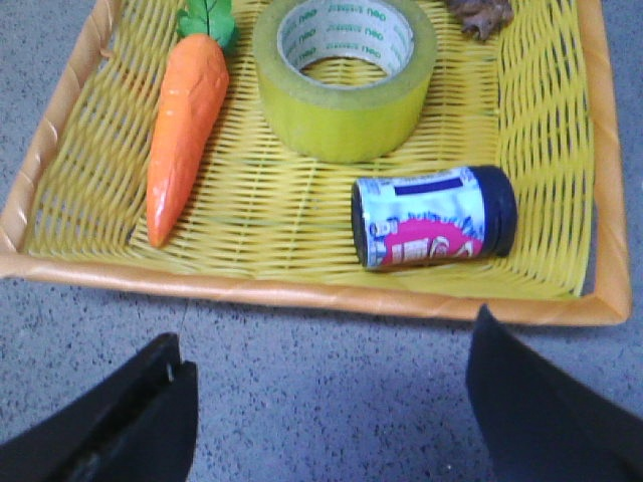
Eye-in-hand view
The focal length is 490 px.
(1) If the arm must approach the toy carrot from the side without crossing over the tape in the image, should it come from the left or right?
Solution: left
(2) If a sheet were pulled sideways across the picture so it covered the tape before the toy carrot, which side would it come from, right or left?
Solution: right
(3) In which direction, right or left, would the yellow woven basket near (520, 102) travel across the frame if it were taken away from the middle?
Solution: right
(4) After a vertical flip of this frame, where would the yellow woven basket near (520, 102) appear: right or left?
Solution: right
